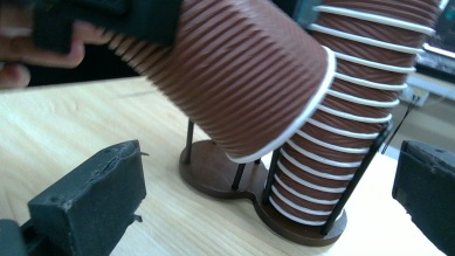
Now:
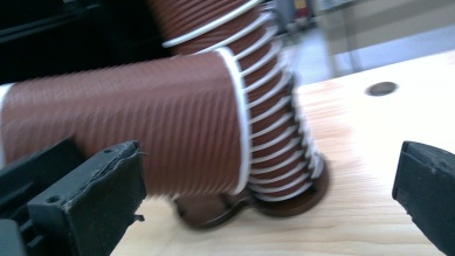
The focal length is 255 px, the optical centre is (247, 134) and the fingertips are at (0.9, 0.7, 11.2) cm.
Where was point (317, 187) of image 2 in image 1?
[329, 232]
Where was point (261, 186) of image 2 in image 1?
[278, 189]
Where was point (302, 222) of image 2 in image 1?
[295, 252]
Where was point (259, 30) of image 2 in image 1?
[407, 57]
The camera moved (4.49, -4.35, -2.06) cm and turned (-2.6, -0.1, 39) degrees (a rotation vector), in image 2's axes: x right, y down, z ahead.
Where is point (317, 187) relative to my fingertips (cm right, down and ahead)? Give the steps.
In image 1: (329, 232)
Lens distortion: small
Corrected for the turn = (329, 232) rotated by (2.6, 0.1, -39) degrees = (368, 148)
Parallax in x = 368 - 317 = 51 px
Pixels from centre = 368 - 247 = 121 px
Depth = (focal length × move right - pixels from centre × move ahead) / parallax = (255 × 4.49 - 121 × (-2.06)) / 51 = (1144.95 - (-249.26)) / 51 = 1394.21 / 51 = 27.3 cm
Right of the camera ≈ 7.6 cm
Down from the camera ≈ 5.8 cm
From the fingertips = (right, down, depth) - fingertips = (7.6, 5.8, 27.3) - (0.9, 0.7, 11.2) = (6.7, 5.1, 16.1) cm
Between the fingers? no
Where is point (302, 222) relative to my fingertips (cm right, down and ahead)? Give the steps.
In image 1: (295, 252)
Lens distortion: small
Corrected for the turn = (295, 252) rotated by (2.6, 0.1, -39) degrees = (354, 184)
Parallax in x = 354 - 302 = 52 px
Pixels from centre = 354 - 247 = 107 px
Depth = (focal length × move right - pixels from centre × move ahead) / parallax = (255 × 4.49 - 107 × (-2.06)) / 52 = (1144.95 - (-220.42)) / 52 = 1365.37 / 52 = 26.3 cm
Right of the camera ≈ 5.7 cm
Down from the camera ≈ 9.2 cm
From the fingertips = (right, down, depth) - fingertips = (5.7, 9.2, 26.3) - (0.9, 0.7, 11.2) = (4.8, 8.5, 15.1) cm
Between the fingers? no
